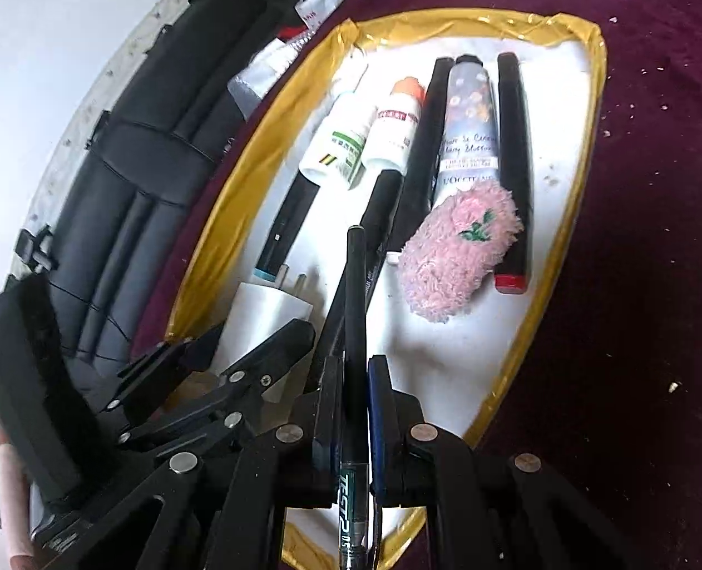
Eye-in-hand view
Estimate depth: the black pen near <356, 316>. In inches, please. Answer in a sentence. Seen from the camera, the black pen near <356, 316> lies at a depth of 5.2 inches.
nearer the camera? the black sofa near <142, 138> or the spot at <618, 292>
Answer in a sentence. In this photo, of the black sofa near <142, 138> and the spot at <618, 292>, the one closer to the camera is the spot at <618, 292>.
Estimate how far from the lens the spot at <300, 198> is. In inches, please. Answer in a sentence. Looking through the camera, the spot at <300, 198> is about 8.4 inches away.
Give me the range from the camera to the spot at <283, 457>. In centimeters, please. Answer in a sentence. The depth of the spot at <283, 457> is 7.4 centimeters.
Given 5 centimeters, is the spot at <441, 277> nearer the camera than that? No.
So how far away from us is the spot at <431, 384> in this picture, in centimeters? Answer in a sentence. Seen from the camera, the spot at <431, 384> lies at a depth of 14.1 centimeters.
